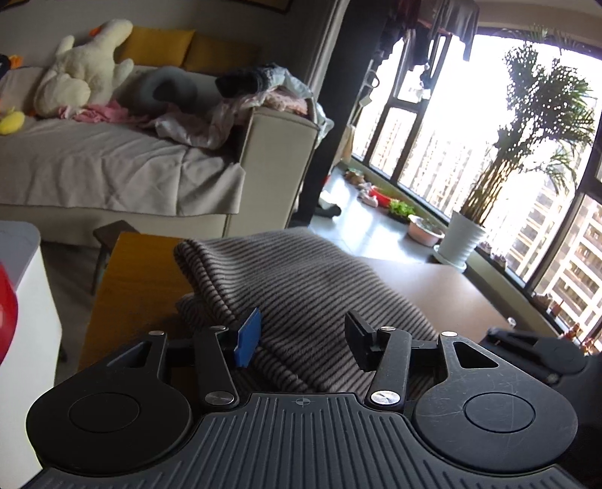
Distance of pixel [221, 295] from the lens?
Roughly 147 millimeters

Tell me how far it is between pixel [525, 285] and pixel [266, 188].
Roughly 1953 millimeters

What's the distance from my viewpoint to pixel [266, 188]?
Roughly 940 millimeters

